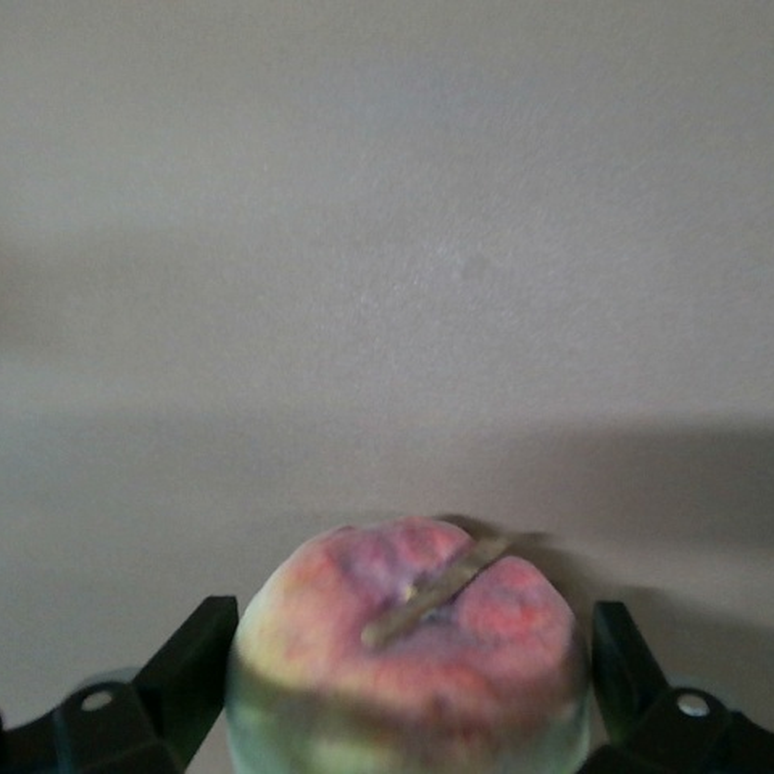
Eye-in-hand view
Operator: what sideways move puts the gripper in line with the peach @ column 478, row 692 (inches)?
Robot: 0.5 right
